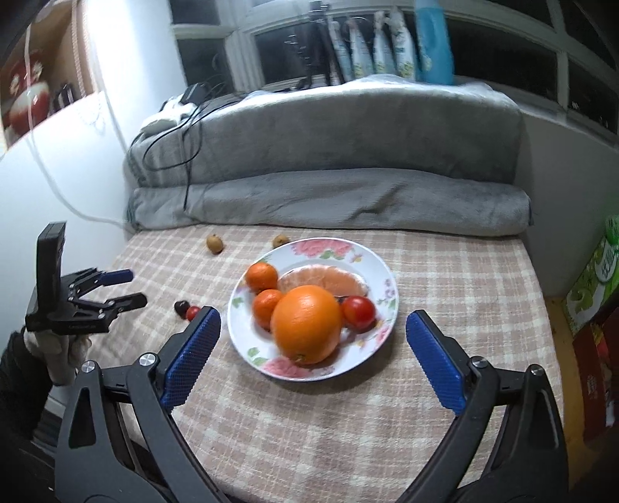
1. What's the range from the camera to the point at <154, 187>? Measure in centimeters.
Maybe 49.6 cm.
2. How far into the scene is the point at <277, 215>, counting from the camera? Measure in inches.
Estimated at 15.0 in.
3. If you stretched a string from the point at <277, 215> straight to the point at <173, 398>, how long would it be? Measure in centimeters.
33.8 cm
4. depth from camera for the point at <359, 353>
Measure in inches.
7.3 in.
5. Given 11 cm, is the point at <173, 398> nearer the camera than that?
Yes.
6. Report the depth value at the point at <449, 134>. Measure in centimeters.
26.5 cm, roughly.
